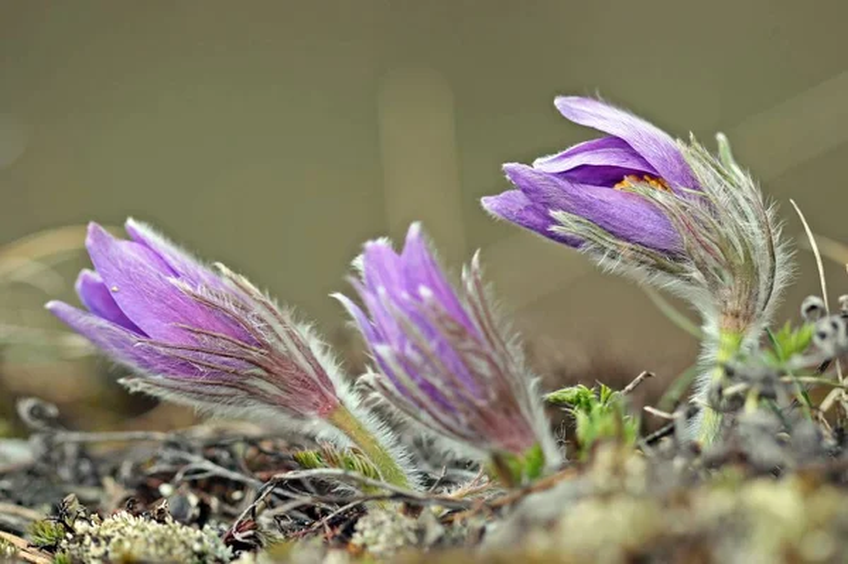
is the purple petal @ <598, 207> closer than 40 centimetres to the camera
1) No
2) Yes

2

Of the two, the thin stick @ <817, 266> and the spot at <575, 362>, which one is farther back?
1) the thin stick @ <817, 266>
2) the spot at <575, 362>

2

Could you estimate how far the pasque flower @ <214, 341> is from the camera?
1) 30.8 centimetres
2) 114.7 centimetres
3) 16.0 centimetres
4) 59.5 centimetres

1

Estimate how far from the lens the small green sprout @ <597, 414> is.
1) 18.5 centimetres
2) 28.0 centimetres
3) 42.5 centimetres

2

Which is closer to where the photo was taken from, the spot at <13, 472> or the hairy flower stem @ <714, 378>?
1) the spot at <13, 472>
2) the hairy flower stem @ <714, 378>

2

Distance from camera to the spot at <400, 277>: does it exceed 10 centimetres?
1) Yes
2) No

1

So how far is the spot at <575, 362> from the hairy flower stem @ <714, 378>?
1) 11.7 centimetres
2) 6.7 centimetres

1

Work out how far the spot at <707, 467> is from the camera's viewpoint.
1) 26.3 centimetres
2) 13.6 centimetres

1

